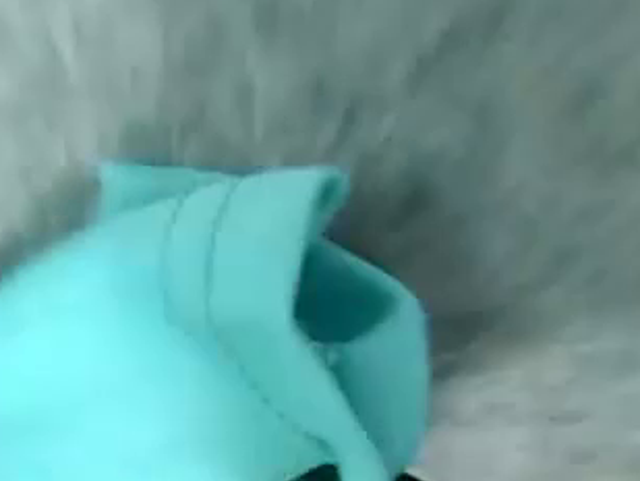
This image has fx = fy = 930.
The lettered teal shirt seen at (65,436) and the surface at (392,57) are 2.9 inches apart.
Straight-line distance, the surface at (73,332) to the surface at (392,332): 1.8 inches.
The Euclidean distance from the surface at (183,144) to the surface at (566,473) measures 3.1 inches.
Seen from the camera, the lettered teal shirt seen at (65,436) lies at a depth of 5.6 inches.
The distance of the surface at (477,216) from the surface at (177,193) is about 1.7 inches.
